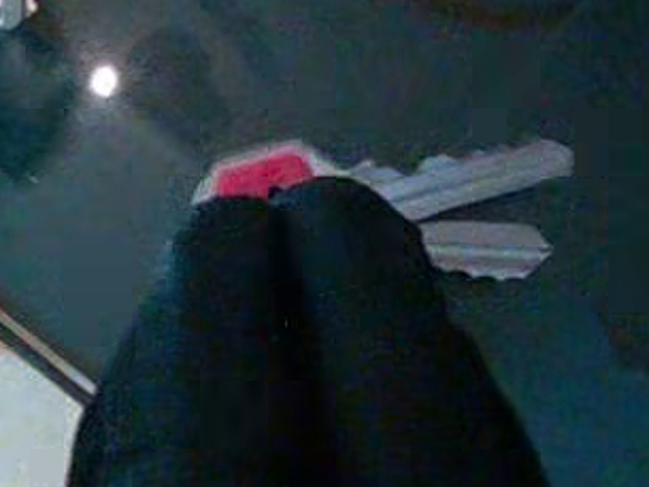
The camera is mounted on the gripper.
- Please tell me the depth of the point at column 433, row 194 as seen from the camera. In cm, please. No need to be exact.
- ~12 centimeters
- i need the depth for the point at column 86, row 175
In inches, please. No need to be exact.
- ~5 inches
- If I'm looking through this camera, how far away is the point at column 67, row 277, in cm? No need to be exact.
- ~12 centimeters
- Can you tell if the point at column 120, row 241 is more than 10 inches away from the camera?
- No
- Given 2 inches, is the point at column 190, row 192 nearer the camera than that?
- No
